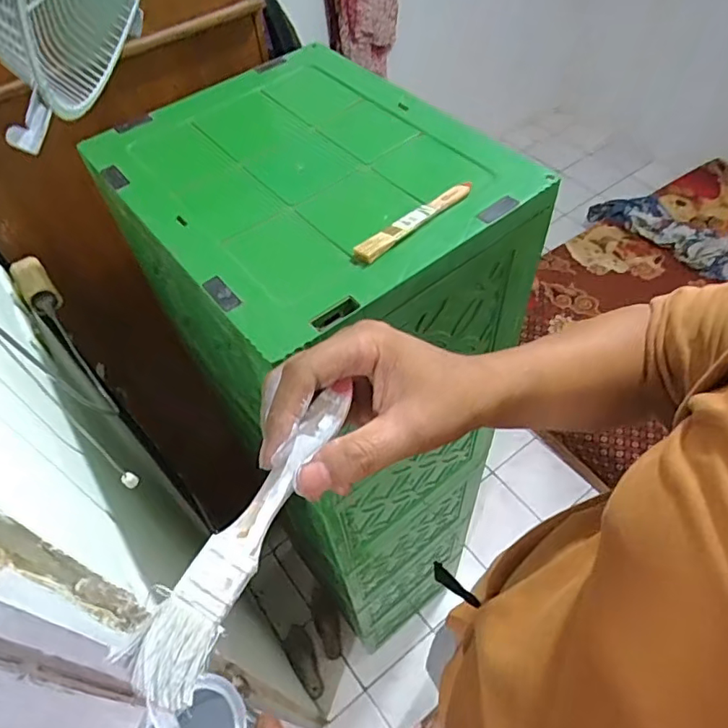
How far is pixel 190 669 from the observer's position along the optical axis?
0.227 m

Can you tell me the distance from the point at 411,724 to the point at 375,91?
1.972 meters

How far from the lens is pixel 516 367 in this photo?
1.086 feet

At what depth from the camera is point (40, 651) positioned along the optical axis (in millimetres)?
406

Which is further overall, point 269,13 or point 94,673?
point 269,13

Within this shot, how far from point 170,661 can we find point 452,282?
1.658 ft

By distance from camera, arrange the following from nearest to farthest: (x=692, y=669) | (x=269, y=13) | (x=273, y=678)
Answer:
(x=692, y=669), (x=269, y=13), (x=273, y=678)

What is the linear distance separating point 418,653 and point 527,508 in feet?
2.194

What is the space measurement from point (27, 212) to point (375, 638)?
174.1 cm

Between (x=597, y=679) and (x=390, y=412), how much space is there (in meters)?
0.164

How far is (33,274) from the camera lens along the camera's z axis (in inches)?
34.81

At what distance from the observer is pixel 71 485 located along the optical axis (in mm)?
560

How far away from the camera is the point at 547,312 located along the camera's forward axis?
263.1 centimetres

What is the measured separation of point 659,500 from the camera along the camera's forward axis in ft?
0.852

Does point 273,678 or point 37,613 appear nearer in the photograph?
point 37,613

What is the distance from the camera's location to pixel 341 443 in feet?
0.845

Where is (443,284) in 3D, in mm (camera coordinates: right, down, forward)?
(92, -92, 634)

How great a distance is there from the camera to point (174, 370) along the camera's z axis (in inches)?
51.83

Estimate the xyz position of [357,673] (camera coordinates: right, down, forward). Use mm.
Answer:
(-22, 1095, 1933)

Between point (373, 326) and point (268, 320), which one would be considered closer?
point (373, 326)

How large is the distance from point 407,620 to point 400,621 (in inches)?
1.05

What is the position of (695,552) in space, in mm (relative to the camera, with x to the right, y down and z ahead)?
(142, 81, 234)

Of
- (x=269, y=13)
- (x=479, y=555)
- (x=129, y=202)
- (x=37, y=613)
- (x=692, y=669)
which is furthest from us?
(x=479, y=555)
